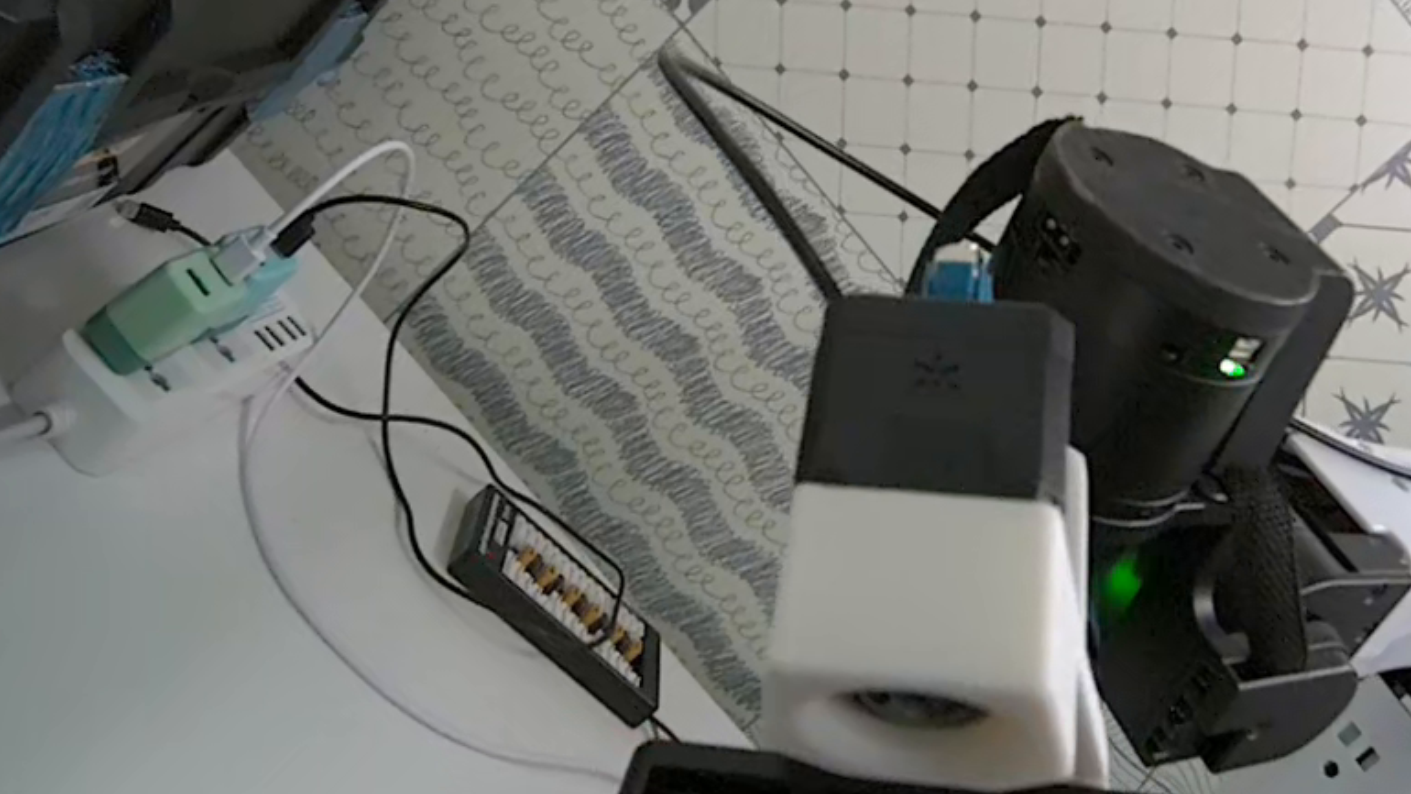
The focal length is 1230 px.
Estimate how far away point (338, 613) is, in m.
0.543
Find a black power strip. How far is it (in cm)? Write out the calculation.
Position in the image: (559, 595)
Opposite edges: (461, 514), (658, 678)
Size in the image = sqrt((658 - 461)**2 + (678 - 514)**2) = 256 px
Real size ~ 14.1 cm
Depth = focal length * real size / size in the image = 1230 * 14.1 / 256 = 67.7 cm
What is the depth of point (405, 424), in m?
0.690
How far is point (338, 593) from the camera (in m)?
0.553
